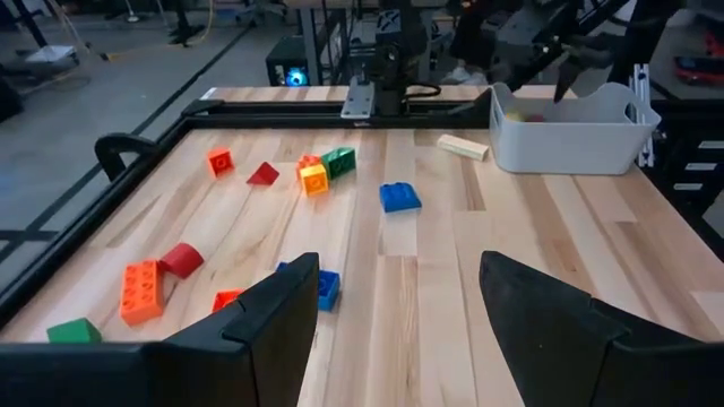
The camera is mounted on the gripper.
- need width of the thin blue block at (398, 197)
(in millimeters) Answer in a sentence.
- The physical width of the thin blue block at (398, 197) comes out to 45 mm.
- the depth at the thin blue block at (398, 197)? (in millimeters) Answer in a sentence.
- The thin blue block at (398, 197) sits 460 mm from the camera.
- I'd like to know which is nearer the camera: the small green block at (76, 331) or the red block at (182, 260). Answer in a sentence.
- From the camera's viewpoint, the closer of the small green block at (76, 331) and the red block at (182, 260) is the small green block.
